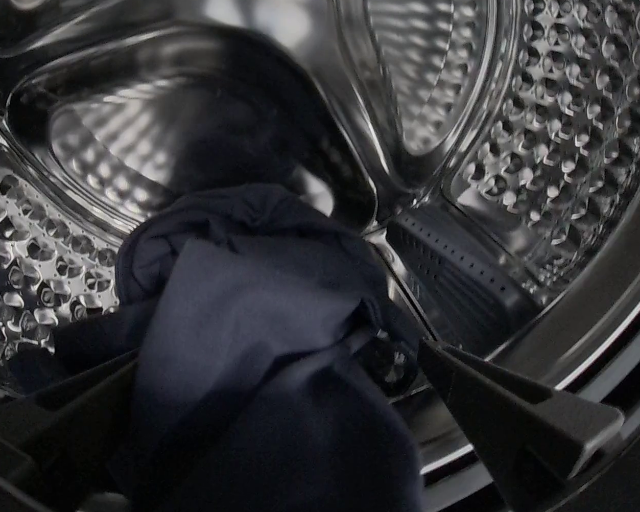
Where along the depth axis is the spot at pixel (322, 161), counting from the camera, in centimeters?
23.3 cm
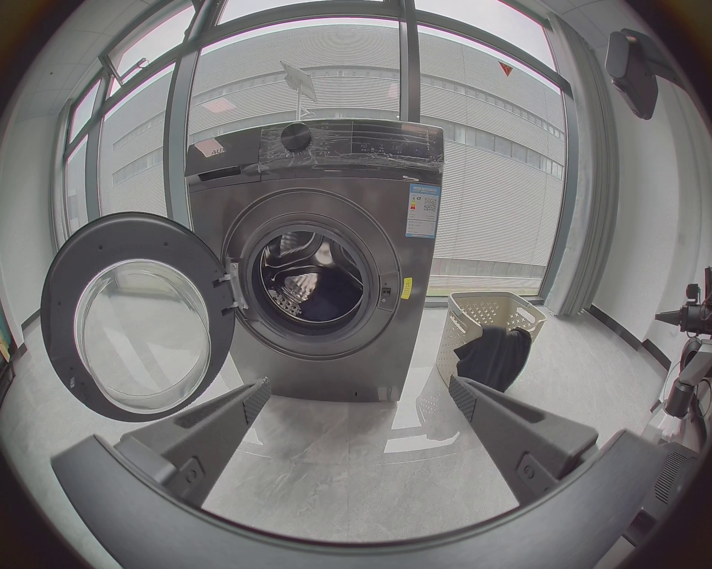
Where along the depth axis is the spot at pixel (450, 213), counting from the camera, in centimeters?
111.8 cm
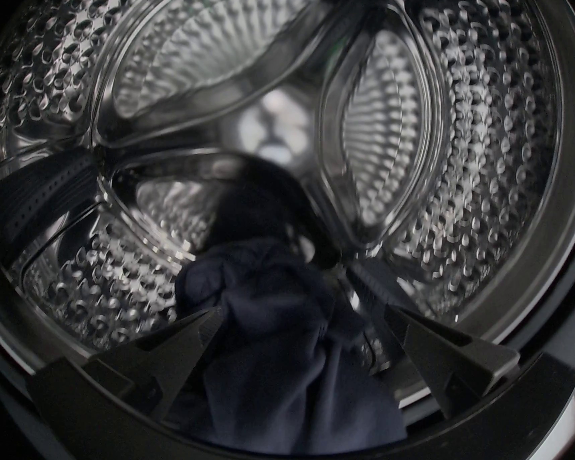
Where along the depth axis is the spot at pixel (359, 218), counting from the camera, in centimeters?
26.3 cm
